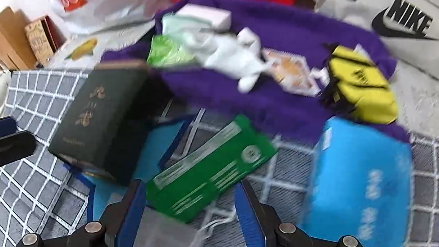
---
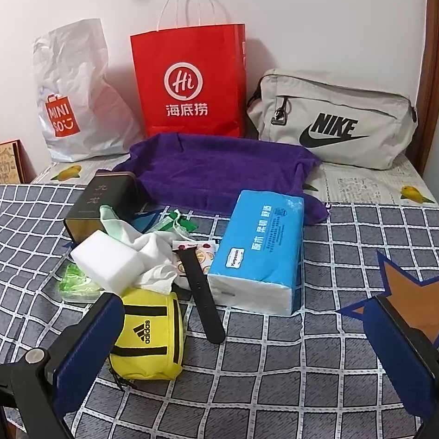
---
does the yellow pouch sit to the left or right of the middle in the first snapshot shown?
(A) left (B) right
(B)
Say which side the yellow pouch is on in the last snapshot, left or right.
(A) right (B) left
(B)
